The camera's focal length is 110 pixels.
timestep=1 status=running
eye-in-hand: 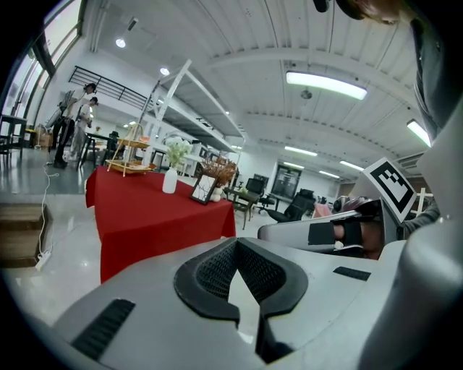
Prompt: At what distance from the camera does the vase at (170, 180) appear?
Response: approximately 0.48 m

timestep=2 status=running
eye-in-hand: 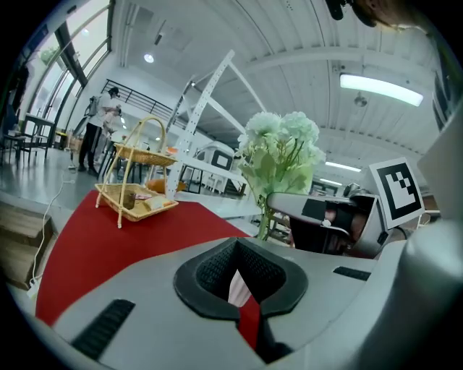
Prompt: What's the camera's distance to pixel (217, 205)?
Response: approximately 1.25 m

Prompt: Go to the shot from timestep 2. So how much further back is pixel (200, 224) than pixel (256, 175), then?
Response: approximately 0.26 m

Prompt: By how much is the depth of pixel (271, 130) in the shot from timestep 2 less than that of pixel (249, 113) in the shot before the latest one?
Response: 2.78 m

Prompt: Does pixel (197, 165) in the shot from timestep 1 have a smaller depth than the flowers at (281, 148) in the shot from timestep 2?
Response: nope

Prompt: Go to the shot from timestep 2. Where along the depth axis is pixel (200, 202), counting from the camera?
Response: approximately 1.08 m

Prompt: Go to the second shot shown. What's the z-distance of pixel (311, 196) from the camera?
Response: approximately 0.10 m

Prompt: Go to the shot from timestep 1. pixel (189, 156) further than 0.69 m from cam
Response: yep

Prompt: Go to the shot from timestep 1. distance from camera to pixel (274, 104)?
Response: approximately 2.21 m

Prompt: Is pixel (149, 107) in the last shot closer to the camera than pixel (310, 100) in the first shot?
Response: nope

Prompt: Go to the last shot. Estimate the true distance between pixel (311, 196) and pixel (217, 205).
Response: approximately 1.20 m

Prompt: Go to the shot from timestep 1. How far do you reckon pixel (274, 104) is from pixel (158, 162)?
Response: approximately 4.07 m

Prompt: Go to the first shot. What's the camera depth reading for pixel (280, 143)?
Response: approximately 4.16 m

